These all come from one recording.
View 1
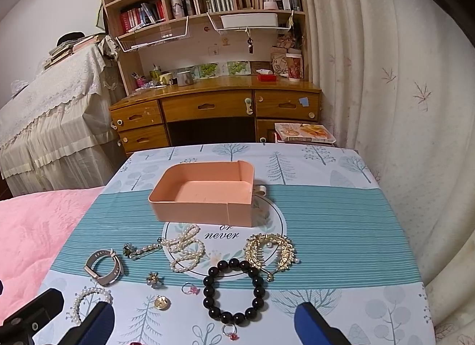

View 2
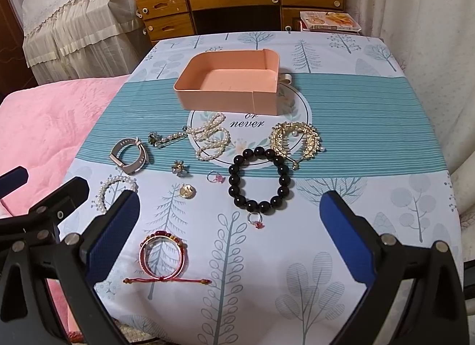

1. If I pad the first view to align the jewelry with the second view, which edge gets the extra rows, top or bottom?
bottom
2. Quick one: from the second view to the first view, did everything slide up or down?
down
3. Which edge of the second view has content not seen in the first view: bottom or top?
bottom
